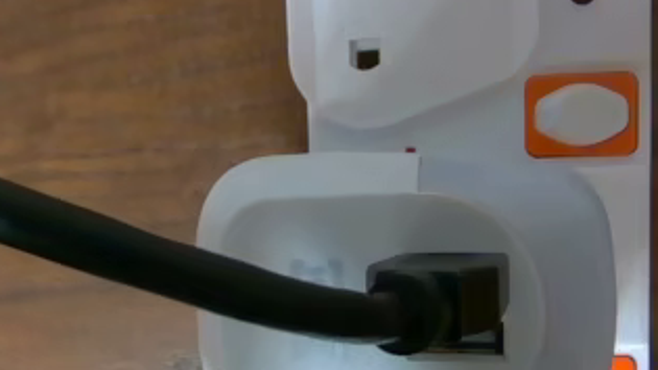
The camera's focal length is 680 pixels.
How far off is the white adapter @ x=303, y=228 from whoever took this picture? The camera is 10.8 cm from the white adapter @ x=303, y=228.
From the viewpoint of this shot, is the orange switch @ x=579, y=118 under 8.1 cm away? No
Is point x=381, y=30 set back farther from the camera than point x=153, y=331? No
